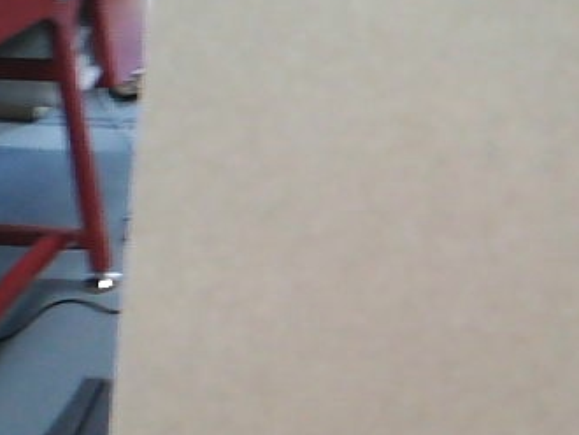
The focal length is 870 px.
Give me the range from the camera to the plain tan cardboard box at column 411, row 227. Give it in m.
Answer: around 0.08 m
I'm trying to figure out if the surface at column 404, row 388 or the surface at column 32, row 325 is closer to the camera. Which?
Answer: the surface at column 404, row 388
Is the separation between the surface at column 257, row 218 and the camera under 0.05 m? (yes/no)
Answer: no
